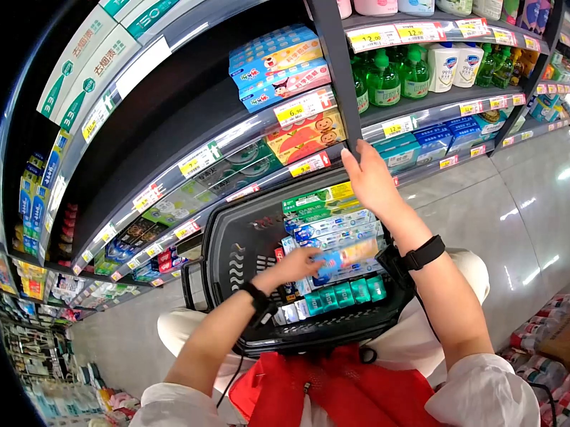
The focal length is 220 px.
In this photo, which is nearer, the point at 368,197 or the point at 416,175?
the point at 368,197

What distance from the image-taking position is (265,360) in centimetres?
36.8

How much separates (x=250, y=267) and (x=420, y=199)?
27.13 inches

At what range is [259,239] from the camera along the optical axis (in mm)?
725

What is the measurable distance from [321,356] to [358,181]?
37.2 cm

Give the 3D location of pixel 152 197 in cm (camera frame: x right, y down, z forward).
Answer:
(-30.2, -4.1, 43.0)

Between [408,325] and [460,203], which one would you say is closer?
[408,325]

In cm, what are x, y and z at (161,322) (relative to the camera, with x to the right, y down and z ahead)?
(-31.2, 25.3, 42.4)

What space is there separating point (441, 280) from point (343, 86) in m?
0.33

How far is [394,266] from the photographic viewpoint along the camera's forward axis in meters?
0.27

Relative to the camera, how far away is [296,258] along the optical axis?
449 millimetres

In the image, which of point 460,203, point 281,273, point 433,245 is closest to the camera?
point 433,245

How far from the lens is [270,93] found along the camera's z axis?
322mm

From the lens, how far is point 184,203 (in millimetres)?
552

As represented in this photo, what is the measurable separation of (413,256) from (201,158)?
392 mm

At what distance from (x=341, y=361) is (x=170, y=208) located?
55.6 centimetres

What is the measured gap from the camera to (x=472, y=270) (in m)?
0.23

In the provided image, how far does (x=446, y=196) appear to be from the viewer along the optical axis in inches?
28.14

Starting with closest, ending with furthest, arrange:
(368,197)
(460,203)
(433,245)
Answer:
(433,245) → (368,197) → (460,203)

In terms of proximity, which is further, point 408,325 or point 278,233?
point 278,233

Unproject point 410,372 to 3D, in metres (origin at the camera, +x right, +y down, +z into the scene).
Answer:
(0.197, 0.263, 0.245)

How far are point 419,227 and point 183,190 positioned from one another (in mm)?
501

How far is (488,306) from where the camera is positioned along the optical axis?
569mm
